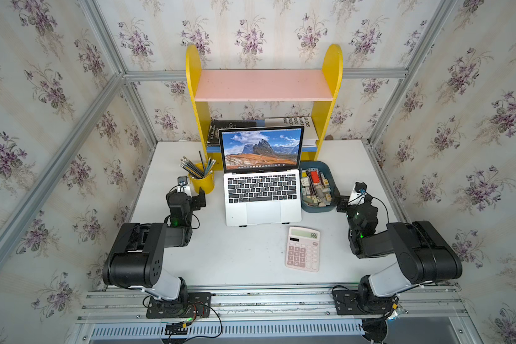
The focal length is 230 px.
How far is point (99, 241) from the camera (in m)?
0.84
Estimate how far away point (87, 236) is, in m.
0.78
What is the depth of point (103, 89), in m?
0.86
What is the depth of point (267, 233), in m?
0.91
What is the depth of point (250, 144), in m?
0.83
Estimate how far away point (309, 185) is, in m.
1.02
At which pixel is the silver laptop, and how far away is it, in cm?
(262, 165), 90.6 cm
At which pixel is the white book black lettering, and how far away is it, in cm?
(310, 138), 99.5 cm
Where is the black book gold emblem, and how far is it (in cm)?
(215, 125), 106.8 cm
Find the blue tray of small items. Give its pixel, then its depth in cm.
(313, 175), 105.2 cm
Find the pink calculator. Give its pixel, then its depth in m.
(305, 240), 0.865 m
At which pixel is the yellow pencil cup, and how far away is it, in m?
(207, 183), 0.962 m
